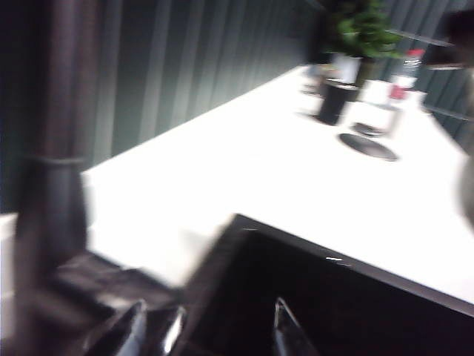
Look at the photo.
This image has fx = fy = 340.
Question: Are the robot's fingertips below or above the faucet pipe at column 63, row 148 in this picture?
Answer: In the picture, the robot's fingertips are below the faucet pipe at column 63, row 148.

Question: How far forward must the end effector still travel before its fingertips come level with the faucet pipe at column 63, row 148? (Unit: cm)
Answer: 6.7cm along the approach axis.

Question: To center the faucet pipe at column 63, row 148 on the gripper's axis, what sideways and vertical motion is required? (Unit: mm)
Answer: It's 68mm left and 20mm up in the gripper's frame.

